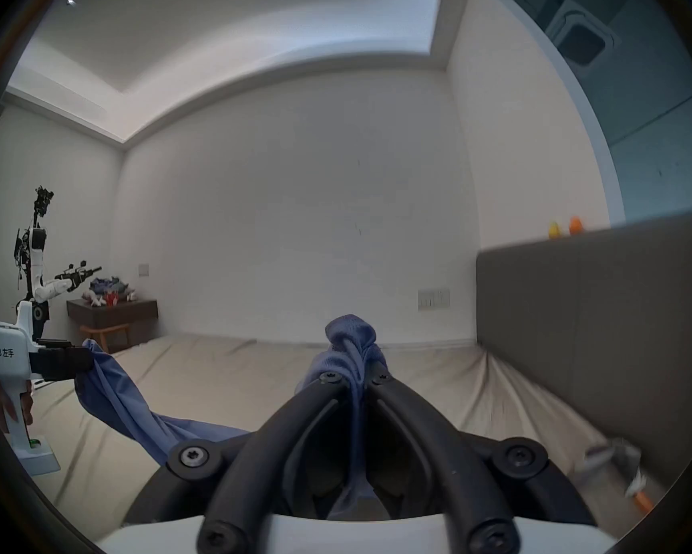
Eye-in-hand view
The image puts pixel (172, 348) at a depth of 103.0 cm.
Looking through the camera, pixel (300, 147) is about 120.3 cm away.
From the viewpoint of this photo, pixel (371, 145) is 115.4 cm away.
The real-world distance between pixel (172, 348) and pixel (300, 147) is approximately 139.8 cm.
